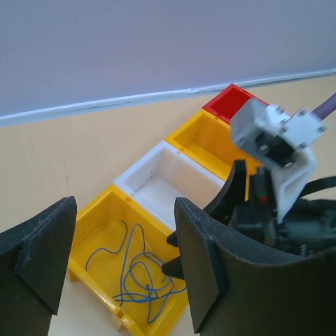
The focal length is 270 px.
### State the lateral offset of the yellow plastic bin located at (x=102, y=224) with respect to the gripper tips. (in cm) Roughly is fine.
4 left

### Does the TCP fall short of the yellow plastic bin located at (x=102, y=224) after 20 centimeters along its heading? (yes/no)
no

